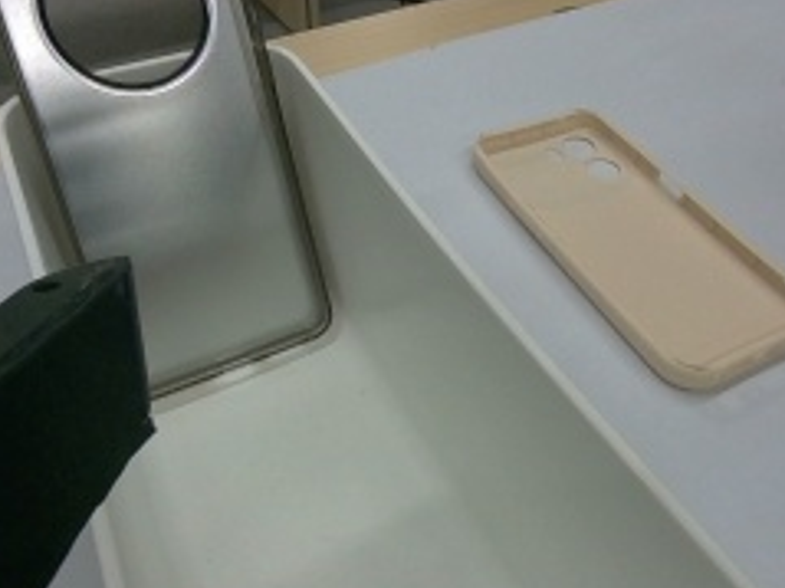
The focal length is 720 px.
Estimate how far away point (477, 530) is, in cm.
21.9
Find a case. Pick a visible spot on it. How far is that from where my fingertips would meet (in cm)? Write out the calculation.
Where the fingertips would meet: pixel (490, 277), depth ≈ 11.4 cm
Case: pixel (704, 303), depth ≈ 29.9 cm
Ahead = object depth - fingertip depth = 29.9 - 11.4 = 18.5 cm
Right of the fingertips ≈ 10.6 cm
Down from the fingertips ≈ 2.3 cm
Total distance = √(ahead² + right² + down²) = √(18.5² + 10.6² + 2.3²) = 21.4 cm
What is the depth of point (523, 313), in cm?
29.3
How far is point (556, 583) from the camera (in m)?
0.185
